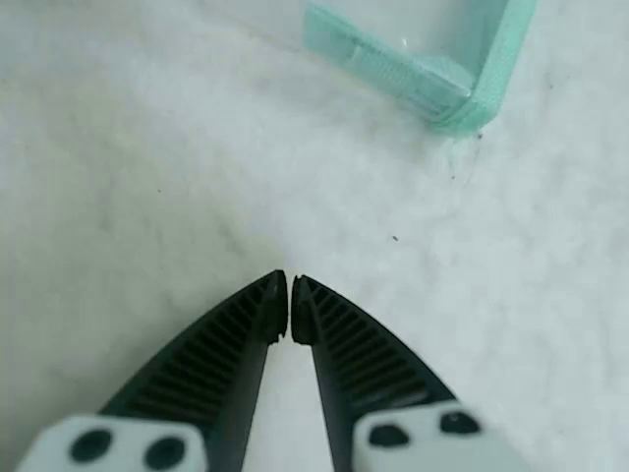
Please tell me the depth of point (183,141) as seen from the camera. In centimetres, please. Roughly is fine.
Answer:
17 centimetres.
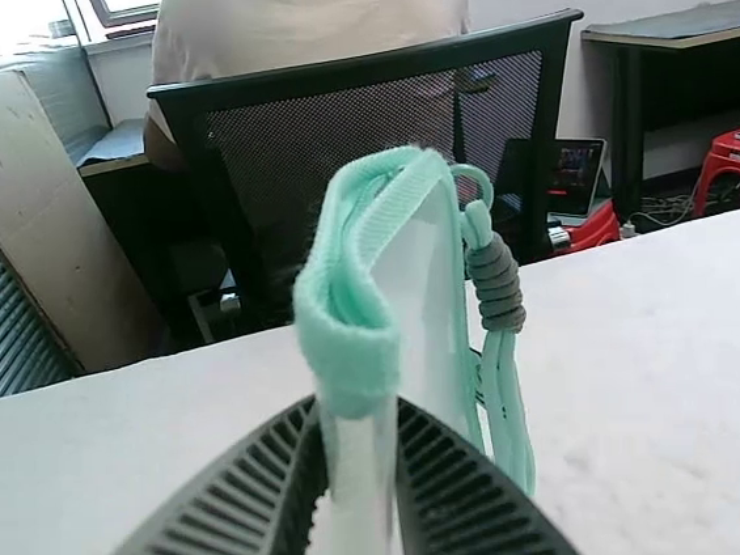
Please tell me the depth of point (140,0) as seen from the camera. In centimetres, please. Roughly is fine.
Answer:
168 centimetres.
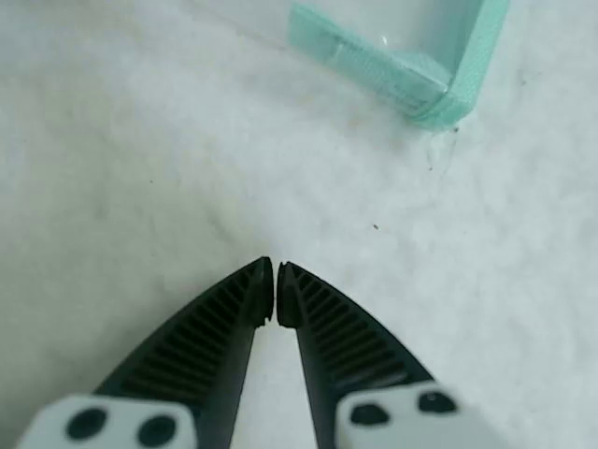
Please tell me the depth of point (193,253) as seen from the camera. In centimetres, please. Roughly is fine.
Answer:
16 centimetres.
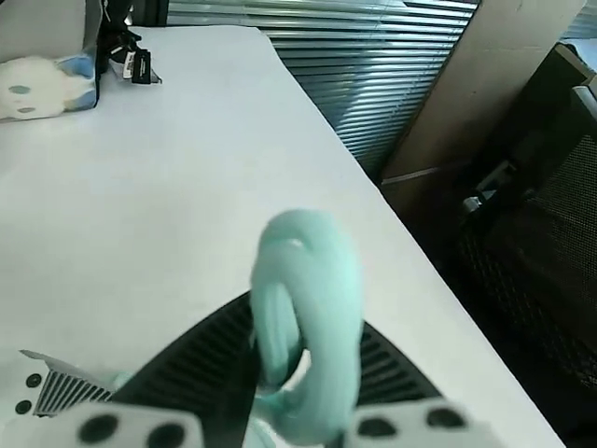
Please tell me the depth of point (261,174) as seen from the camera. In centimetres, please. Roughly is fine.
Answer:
53 centimetres.
